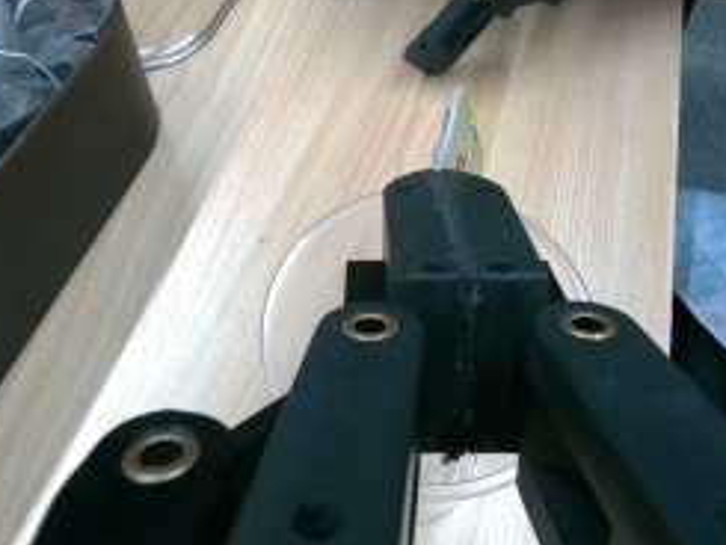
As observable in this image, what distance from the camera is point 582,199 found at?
10.62 inches

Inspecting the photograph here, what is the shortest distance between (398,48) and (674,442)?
28.8 centimetres

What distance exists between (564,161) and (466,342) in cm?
21.4

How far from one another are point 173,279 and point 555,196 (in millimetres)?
160

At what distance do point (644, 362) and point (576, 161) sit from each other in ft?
0.746

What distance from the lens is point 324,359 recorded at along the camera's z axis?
7.4 centimetres

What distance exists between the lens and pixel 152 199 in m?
0.268

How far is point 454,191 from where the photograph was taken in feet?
0.433

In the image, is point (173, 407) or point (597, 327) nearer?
point (597, 327)

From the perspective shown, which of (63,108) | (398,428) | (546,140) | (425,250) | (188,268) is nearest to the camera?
(398,428)

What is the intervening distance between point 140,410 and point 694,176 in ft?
3.544

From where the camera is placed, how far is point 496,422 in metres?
0.091

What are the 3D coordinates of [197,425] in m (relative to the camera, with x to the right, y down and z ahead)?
(-0.017, 0.015, 0.067)

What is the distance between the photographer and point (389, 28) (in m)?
0.324

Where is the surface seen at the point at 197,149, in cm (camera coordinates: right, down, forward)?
(-7.2, -5.4, 28.1)

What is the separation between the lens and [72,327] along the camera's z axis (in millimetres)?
238

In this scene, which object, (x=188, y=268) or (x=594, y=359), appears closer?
(x=594, y=359)

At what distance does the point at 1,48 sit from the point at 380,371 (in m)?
0.208

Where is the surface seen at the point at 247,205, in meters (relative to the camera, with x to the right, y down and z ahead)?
(-0.047, -0.028, 0.266)

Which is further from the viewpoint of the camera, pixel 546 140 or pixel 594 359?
pixel 546 140

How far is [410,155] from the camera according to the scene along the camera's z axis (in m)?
0.281

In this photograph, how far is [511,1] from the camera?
272 millimetres

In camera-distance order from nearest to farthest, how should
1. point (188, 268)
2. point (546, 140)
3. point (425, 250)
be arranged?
point (425, 250) → point (188, 268) → point (546, 140)
